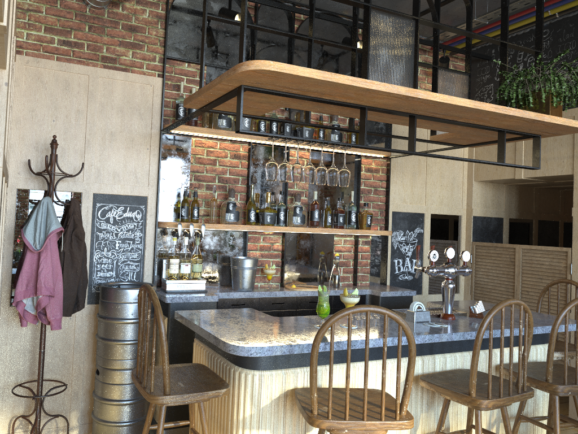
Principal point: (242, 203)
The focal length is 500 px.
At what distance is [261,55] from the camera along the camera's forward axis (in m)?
4.02

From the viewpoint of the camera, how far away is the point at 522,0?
142 inches

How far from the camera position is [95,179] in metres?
3.47

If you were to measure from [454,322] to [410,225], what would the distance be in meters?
1.95

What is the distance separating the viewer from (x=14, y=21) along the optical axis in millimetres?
2306

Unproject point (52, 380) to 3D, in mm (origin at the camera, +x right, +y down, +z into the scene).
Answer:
(-1234, 1146, 3245)

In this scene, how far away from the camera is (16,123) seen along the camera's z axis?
3.26 metres

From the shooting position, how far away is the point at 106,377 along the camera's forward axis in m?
3.16

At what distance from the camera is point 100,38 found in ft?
11.5

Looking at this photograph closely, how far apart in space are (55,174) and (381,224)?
111 inches

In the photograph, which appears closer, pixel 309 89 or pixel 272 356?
pixel 272 356

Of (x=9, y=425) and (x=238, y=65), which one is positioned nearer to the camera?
(x=238, y=65)

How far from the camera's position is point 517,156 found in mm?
4459

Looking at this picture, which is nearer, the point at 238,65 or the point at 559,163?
the point at 238,65

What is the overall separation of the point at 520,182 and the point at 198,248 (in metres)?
3.27

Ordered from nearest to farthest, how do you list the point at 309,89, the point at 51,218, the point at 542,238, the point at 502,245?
the point at 309,89 < the point at 51,218 < the point at 502,245 < the point at 542,238

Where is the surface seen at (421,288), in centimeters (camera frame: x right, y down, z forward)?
(170, 79, 469)

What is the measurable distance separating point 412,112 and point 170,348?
2.11m

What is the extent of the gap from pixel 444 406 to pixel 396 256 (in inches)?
88.0

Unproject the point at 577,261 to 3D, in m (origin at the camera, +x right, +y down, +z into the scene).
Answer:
(2.66, 0.45, 3.94)

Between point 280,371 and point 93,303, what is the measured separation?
5.60 ft

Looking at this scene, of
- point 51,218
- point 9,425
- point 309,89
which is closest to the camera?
point 309,89

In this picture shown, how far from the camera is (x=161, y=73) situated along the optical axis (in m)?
3.68
